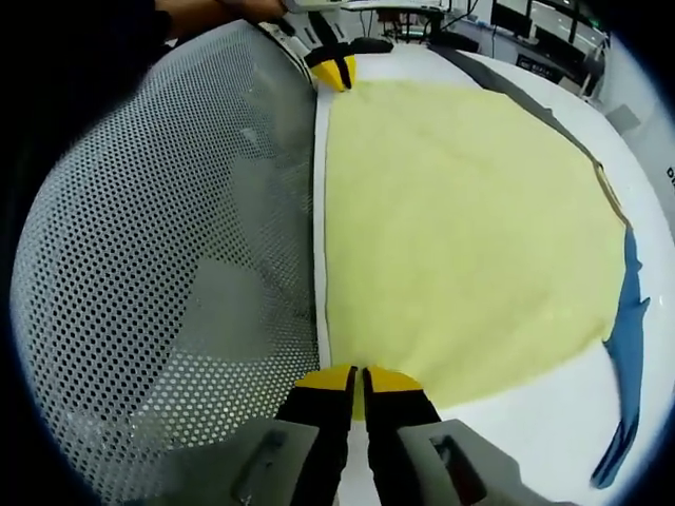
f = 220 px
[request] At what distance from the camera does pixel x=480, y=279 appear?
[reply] 13 cm
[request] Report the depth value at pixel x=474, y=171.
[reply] 16 cm
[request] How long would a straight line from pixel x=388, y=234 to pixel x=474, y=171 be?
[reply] 10 cm
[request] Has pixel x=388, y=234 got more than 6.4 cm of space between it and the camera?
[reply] yes
